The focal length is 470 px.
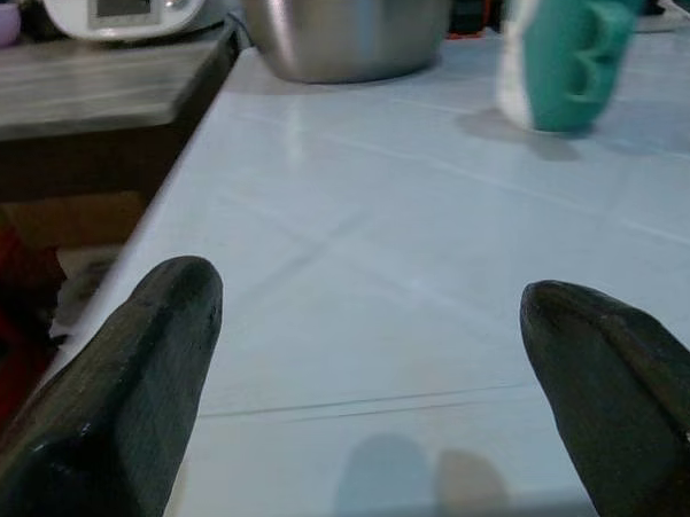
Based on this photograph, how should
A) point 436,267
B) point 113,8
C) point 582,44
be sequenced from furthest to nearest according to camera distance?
point 113,8 → point 582,44 → point 436,267

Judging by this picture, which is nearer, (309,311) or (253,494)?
(253,494)

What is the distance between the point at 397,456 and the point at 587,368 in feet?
0.228

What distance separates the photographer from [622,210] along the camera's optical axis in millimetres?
242

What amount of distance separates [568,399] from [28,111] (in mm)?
571

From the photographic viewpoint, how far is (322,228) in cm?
24.0

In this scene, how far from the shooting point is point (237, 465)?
0.130 meters

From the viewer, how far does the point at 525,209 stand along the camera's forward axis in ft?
0.810

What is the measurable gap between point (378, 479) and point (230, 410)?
51 mm

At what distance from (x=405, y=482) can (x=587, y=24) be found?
10.87 inches

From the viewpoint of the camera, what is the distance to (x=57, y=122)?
45.7cm

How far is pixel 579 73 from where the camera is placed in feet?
0.942

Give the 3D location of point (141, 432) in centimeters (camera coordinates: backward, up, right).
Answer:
(-6.4, -2.4, -2.8)

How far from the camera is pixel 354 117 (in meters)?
0.396

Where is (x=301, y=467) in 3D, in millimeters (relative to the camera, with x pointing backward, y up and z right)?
(-130, -58, -12)

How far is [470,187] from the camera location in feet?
0.889

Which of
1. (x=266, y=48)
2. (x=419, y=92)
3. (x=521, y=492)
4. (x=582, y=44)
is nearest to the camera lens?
(x=521, y=492)

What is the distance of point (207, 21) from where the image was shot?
2.751ft

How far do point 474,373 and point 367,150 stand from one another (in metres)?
0.210

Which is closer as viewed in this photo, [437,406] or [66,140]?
[437,406]

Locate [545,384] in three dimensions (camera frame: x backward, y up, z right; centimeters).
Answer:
(-9.3, -2.5, 4.0)

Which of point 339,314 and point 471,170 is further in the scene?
point 471,170

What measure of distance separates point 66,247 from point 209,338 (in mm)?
1152
